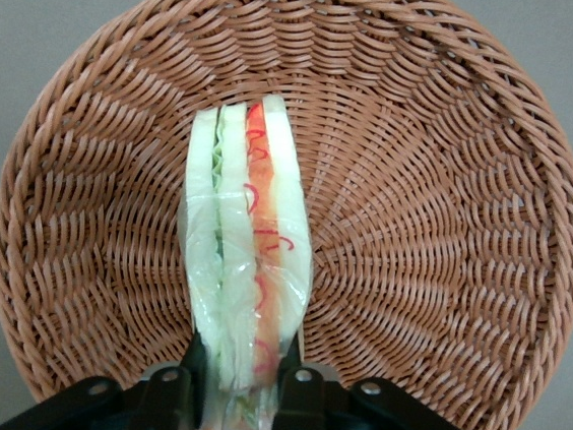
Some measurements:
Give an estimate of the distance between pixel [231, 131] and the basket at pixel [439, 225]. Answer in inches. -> 5.5 in
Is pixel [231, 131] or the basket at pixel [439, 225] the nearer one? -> pixel [231, 131]
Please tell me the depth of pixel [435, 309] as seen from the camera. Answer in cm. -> 24.3 cm
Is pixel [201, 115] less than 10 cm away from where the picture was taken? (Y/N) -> N
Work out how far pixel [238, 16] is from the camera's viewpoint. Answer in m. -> 0.183 m
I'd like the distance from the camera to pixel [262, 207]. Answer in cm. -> 14.7 cm
